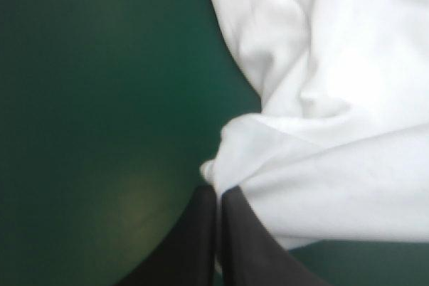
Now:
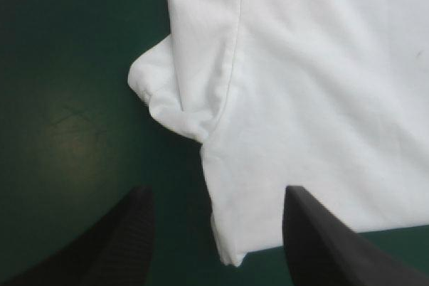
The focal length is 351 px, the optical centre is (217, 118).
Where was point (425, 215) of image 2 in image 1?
out of view
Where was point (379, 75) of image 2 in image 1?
out of view
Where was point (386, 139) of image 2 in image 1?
out of view
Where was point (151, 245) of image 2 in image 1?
on the gripper
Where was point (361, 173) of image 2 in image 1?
out of view
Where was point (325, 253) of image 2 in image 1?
on the gripper
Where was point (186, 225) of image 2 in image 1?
out of view
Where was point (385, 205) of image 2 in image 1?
out of view
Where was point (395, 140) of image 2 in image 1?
out of view
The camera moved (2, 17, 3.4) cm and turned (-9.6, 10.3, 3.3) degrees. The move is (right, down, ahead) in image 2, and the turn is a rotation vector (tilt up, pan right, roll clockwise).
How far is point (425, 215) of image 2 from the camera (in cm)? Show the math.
Match in image 1: out of view, so can't triangulate
Estimated depth ~ 23.5 cm
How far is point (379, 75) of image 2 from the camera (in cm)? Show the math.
Match in image 1: out of view, so can't triangulate
Estimated depth ~ 22.4 cm
